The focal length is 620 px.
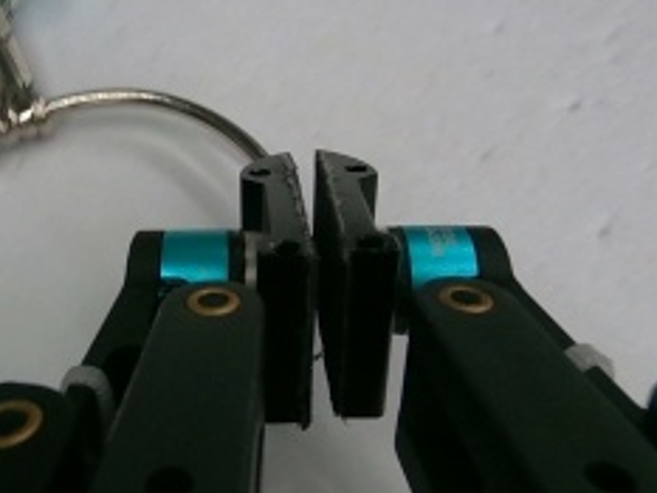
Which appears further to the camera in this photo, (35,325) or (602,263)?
(602,263)

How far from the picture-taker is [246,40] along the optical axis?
147 mm

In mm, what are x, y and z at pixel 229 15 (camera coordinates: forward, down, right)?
(151, -58, -25)

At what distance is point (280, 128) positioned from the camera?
0.137m

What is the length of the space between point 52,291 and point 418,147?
83mm

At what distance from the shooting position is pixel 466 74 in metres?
0.150

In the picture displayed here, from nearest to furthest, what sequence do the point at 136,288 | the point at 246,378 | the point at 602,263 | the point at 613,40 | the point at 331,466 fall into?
the point at 246,378, the point at 136,288, the point at 331,466, the point at 602,263, the point at 613,40

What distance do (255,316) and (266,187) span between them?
0.112 ft

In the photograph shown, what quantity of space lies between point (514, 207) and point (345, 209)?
0.189 ft

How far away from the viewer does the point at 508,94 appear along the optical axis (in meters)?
0.149

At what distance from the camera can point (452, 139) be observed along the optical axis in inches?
5.55

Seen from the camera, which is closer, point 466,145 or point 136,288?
point 136,288

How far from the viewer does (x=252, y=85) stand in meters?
0.141

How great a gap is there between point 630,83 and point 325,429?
11.2cm

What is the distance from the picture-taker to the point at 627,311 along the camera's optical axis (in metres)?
0.127

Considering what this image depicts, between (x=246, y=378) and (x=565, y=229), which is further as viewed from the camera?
(x=565, y=229)

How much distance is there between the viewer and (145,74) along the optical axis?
13.9 cm

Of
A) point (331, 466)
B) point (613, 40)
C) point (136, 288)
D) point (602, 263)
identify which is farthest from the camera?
point (613, 40)

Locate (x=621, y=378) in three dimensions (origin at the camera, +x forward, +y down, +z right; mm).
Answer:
(120, 24, 54)

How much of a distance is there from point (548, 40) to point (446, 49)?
26 millimetres

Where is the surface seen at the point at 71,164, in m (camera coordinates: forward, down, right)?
(0.126, -0.018, -0.055)

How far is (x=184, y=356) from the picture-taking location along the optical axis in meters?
0.063

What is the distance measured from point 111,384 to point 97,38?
103mm
